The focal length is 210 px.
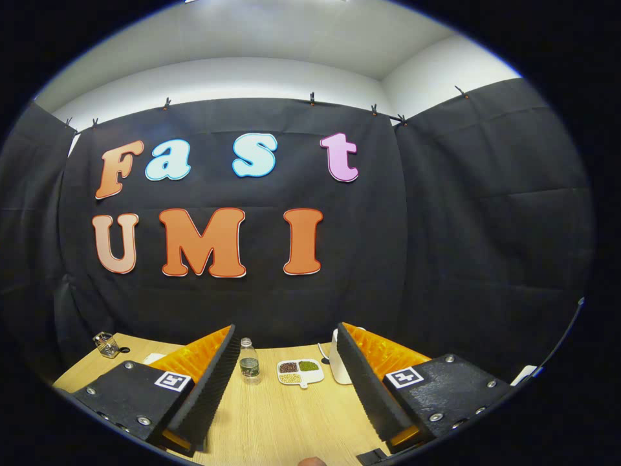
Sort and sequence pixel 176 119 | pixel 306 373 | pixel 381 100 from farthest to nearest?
pixel 381 100
pixel 176 119
pixel 306 373

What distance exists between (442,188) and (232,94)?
1.271 m

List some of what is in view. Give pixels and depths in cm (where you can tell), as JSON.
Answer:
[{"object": "clear water bottle", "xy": [250, 363]}, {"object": "white appliance", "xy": [339, 368], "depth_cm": 47.8}, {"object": "small white divided dish", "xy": [299, 371], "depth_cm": 53.9}, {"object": "light wooden table", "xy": [284, 420]}, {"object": "small glass container", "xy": [107, 343]}]

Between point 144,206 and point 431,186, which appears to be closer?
point 144,206

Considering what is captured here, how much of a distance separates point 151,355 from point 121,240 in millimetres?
527

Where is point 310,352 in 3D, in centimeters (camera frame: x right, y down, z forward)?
(1.7, 51.7, 67.6)

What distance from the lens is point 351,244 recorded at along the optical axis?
34.82 inches

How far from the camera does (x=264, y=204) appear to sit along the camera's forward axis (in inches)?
30.46

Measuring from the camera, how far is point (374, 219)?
914mm

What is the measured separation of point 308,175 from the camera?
83.9 centimetres

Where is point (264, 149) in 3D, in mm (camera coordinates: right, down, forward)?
(-177, -391, 771)

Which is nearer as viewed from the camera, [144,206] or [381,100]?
[144,206]

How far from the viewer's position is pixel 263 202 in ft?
2.538

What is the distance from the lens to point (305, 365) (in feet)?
1.881

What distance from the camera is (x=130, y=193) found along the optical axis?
582 mm

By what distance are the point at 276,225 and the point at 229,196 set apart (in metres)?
0.223

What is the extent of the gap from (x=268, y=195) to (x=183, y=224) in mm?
350

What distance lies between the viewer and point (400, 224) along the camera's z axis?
3.120ft
